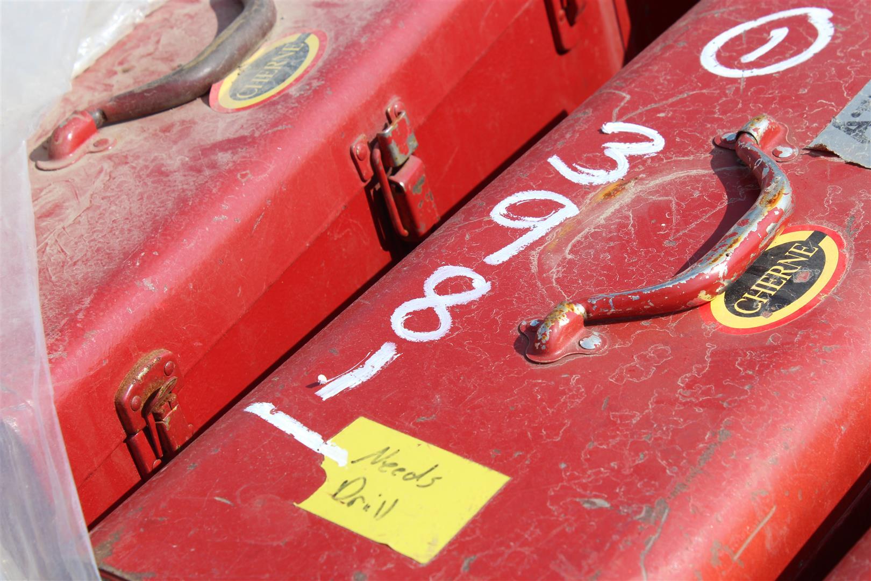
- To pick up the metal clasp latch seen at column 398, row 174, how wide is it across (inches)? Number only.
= 1.4
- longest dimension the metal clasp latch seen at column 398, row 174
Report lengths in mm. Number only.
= 76
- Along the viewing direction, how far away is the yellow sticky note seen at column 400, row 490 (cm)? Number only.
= 57.9
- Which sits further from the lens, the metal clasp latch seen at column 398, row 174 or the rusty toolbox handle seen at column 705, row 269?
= metal clasp latch
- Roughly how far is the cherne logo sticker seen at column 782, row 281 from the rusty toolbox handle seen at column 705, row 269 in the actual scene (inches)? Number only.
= 1.5
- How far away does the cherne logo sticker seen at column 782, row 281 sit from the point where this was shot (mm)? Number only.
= 615
